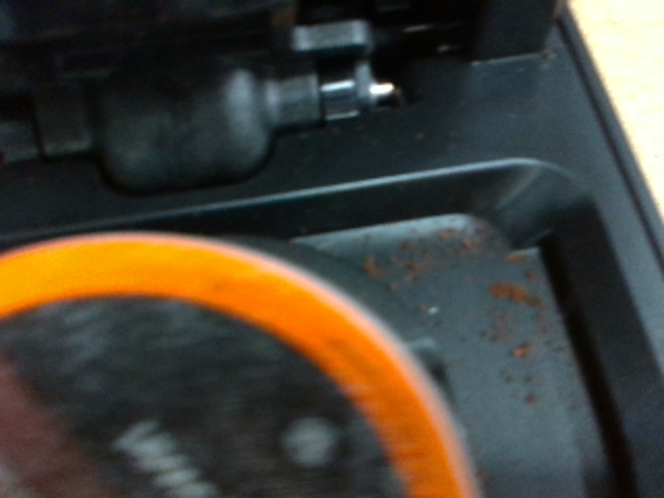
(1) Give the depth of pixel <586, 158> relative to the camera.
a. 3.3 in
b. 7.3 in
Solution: a. 3.3 in
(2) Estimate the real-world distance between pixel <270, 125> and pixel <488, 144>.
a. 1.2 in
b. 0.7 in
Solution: a. 1.2 in
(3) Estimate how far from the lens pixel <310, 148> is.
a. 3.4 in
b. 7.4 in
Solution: a. 3.4 in
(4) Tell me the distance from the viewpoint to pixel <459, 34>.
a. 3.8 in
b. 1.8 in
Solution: a. 3.8 in
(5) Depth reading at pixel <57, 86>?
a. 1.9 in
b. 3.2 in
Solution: b. 3.2 in
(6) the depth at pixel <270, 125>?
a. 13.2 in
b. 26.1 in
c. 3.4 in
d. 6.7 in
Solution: c. 3.4 in
